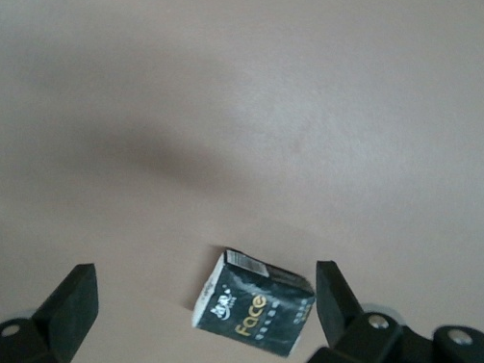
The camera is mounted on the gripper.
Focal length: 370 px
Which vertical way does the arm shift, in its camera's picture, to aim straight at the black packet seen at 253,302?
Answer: Down
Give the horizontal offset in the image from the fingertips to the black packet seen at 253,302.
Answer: Right by 2.7 centimeters
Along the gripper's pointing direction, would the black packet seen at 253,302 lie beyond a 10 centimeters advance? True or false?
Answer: False
